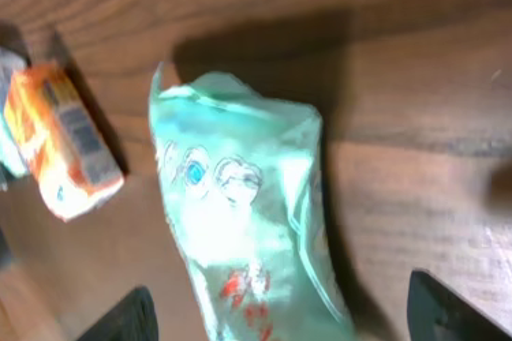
If the gripper moves 3 inches in the direction it points, is it still short of the packet at x=62, y=146, or not? -> yes
Determine if the end effector, advanced 3 inches along its pointing direction, would still be short of the teal pack. -> no
by how far is the teal pack above or below the gripper axis in the wrist cam image
No need to be exact. -> 1 inch up
L/R offset to the packet at x=62, y=146 from the tips? No need to be exact. -> 4 inches to the left
